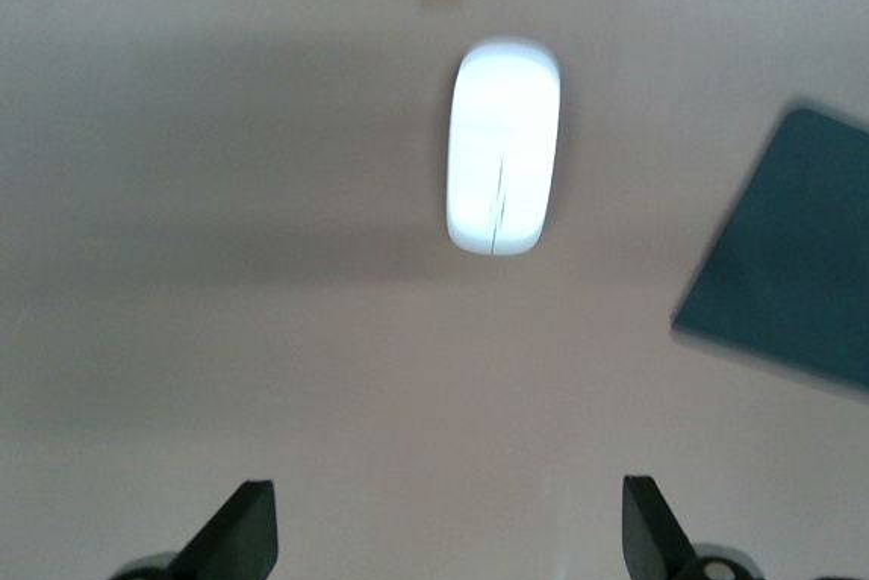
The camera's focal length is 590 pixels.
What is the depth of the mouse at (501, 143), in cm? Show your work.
True size ≈ 12.5 cm
Edge pixels: (491, 253), (512, 36)
Size in pixels = √((512 − 491)² + (253 − 36)²) = 218 px
Depth = focal length × true size / size in pixels = 590 × 12.5 / 218 = 33.8 cm
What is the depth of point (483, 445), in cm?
42.9
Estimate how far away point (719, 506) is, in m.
0.457
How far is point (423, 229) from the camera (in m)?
0.361
